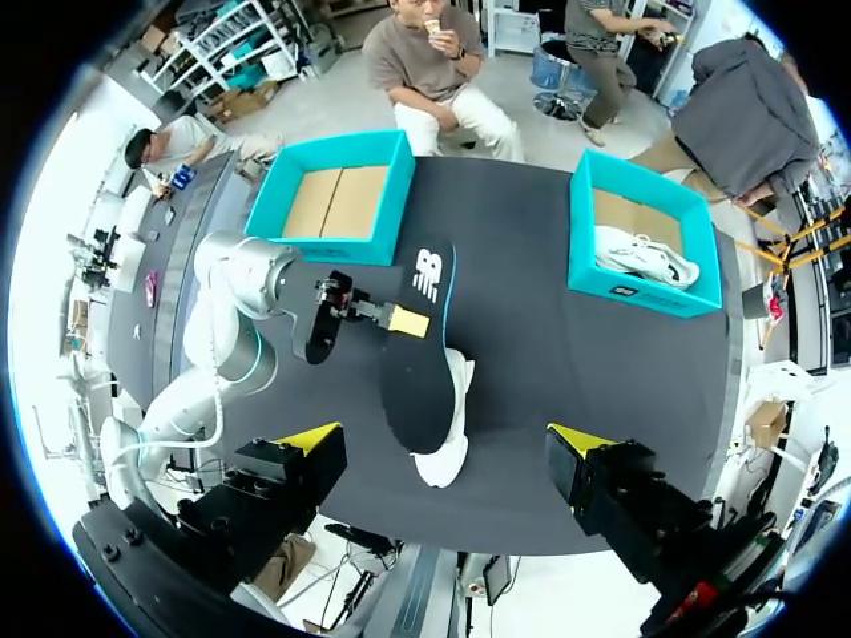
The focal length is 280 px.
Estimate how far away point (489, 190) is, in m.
0.62
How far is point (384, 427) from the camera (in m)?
0.58
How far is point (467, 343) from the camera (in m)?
0.58
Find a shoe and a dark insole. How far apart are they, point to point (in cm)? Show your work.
Shoe: at (621, 251), depth ≈ 49.1 cm
Dark insole: at (418, 391), depth ≈ 31.0 cm
Difference across the image ≈ 46.3 cm
Depth difference = 49.1 - 31.0 = 18.1 cm
Distance = √(difference across the image² + depth difference²) = √(46.3² + 18.1²) = 49.7 cm
